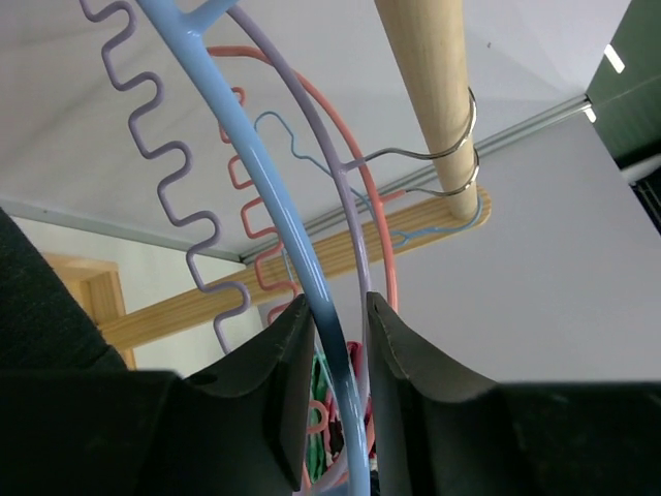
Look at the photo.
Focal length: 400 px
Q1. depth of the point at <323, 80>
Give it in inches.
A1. 22.6 in

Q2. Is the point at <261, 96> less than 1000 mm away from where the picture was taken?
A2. yes

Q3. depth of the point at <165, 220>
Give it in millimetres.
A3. 799 mm

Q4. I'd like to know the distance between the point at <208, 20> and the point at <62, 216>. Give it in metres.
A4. 0.670 m

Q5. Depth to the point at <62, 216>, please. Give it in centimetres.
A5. 64.4 cm

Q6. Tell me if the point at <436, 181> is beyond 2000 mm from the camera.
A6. no

